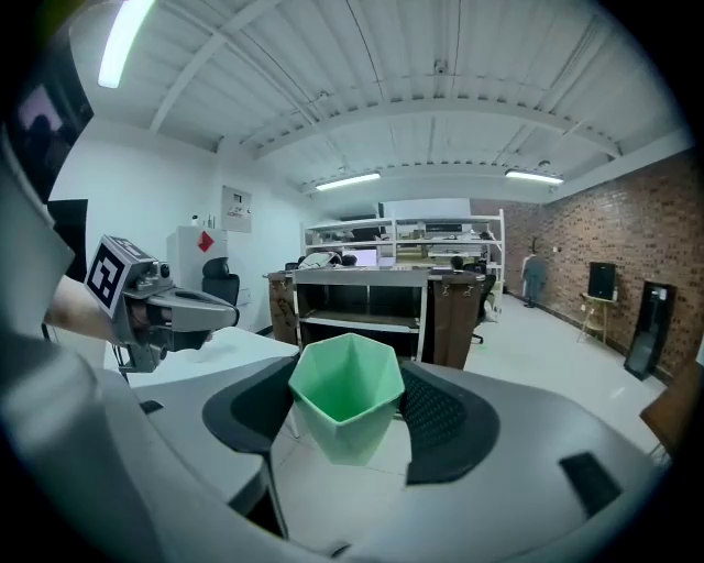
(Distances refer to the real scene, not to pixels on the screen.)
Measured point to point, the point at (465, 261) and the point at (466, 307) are 2.08 metres apart.
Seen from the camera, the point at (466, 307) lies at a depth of 0.72 metres.
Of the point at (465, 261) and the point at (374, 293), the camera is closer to the point at (374, 293).
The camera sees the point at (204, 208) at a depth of 1.61 metres.
